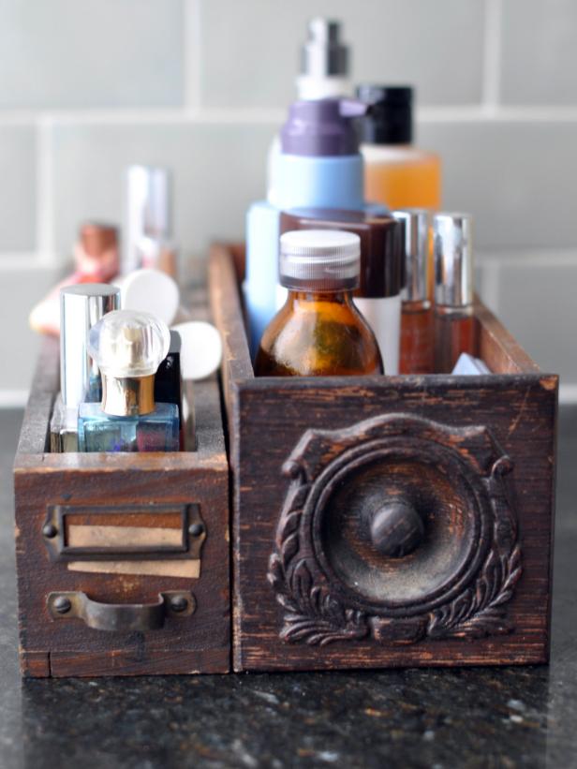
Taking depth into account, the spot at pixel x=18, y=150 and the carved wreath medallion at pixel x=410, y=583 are 0.423 meters apart.
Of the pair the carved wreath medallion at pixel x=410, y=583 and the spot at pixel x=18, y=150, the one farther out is the spot at pixel x=18, y=150.
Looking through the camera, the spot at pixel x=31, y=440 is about 0.711 meters away.
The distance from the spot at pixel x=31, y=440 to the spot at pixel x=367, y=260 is 0.156 meters.
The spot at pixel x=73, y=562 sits 0.692 meters from the camera.
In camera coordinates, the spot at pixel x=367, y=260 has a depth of 0.769 meters.
